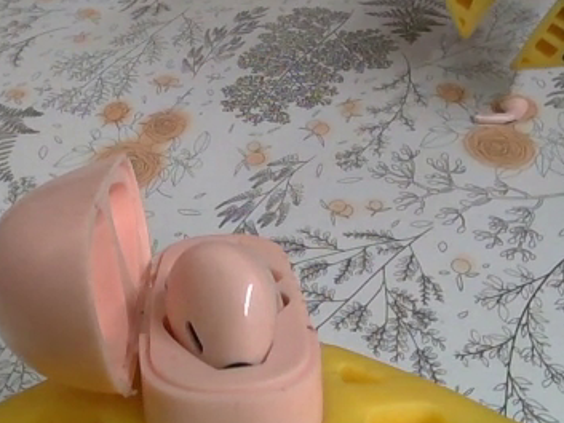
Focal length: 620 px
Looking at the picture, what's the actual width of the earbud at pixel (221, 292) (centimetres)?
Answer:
That'd be about 1.2 centimetres.
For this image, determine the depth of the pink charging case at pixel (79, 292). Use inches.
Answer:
I'd say 2.4 inches.
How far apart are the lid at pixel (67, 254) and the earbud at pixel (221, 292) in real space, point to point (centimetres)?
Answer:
Just about 1.6 centimetres.
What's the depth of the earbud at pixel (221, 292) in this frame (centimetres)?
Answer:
Depth: 6.6 centimetres.
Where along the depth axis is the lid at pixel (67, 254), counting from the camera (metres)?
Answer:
The camera is 0.062 metres from the lid at pixel (67, 254).
